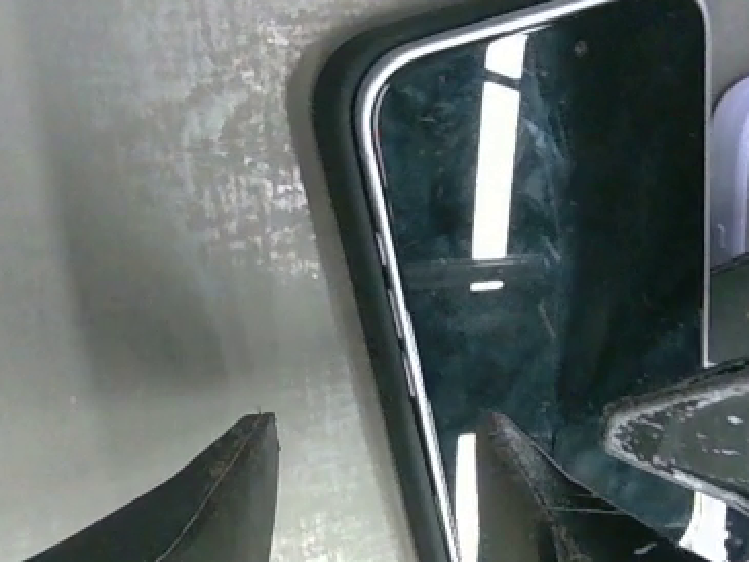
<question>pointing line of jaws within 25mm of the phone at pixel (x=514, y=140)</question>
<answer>no</answer>
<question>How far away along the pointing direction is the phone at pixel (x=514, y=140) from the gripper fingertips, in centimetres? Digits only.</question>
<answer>4.3</answer>
